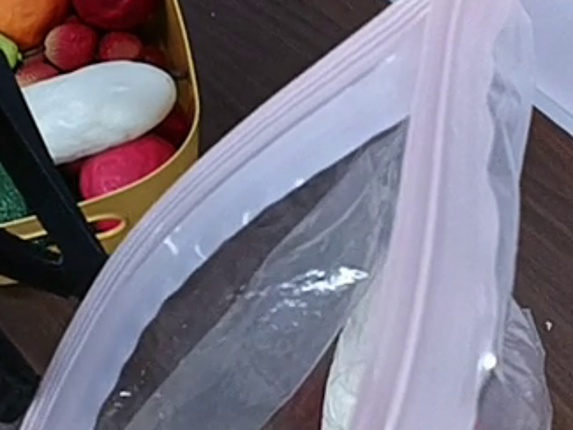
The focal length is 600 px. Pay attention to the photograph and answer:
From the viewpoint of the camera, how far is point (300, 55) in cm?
51.3

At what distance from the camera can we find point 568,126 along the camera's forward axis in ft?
1.641

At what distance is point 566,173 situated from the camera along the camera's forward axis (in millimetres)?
466

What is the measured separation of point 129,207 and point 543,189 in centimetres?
32.5

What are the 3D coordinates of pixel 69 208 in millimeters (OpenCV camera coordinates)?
(-57, -2, 151)

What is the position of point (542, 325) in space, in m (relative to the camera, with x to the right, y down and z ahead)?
(0.187, 0.077, 0.404)

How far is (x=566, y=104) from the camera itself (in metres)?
0.504

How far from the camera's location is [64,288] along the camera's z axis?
0.159 metres

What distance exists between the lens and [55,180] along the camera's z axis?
5.89 inches

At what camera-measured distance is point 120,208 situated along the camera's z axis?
330mm

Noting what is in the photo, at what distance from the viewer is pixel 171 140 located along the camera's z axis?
387 mm

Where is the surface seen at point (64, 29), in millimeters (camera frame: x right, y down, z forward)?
(-160, -140, 406)

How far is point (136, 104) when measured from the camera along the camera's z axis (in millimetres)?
349

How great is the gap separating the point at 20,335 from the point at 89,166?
5.18 inches
